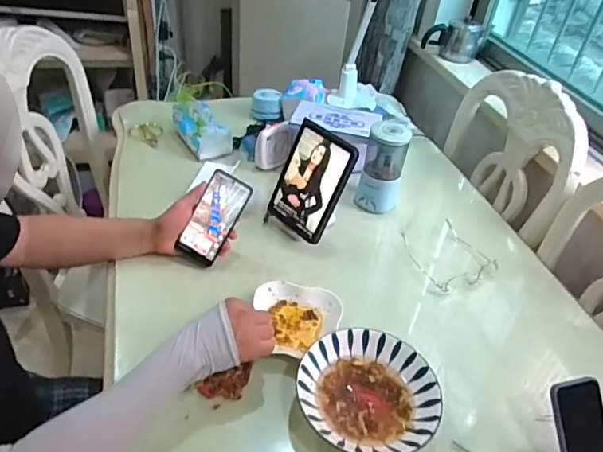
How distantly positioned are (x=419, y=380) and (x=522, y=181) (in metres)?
0.64

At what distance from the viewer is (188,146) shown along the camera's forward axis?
45.26 inches

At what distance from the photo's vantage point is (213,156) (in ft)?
3.73

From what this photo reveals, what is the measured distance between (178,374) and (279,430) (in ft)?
0.54

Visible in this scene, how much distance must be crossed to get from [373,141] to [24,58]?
2.585 ft

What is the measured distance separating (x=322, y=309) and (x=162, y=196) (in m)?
0.53

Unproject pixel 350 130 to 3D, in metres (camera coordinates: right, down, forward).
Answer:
(0.106, -0.204, 1.048)

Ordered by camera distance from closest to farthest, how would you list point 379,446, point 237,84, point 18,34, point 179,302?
point 379,446, point 179,302, point 18,34, point 237,84

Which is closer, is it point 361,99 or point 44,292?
point 44,292

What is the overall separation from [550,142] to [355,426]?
0.77 meters

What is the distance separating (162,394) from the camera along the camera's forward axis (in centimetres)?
58.5

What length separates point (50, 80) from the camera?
1729mm

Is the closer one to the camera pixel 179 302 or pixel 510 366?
pixel 179 302

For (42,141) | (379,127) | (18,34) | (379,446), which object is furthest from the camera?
(42,141)

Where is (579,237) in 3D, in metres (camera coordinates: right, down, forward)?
(0.614, 0.025, 1.081)

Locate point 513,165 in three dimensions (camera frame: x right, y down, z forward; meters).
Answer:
(0.497, -0.141, 1.148)

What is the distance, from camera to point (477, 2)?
1.47 meters

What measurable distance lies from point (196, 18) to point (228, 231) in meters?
1.36

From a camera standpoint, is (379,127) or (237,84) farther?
(237,84)

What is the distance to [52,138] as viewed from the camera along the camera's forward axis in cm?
120.5

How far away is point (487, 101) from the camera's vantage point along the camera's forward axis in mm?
1246

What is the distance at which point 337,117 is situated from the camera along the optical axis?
3.546 ft

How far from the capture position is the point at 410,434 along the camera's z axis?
0.64 meters
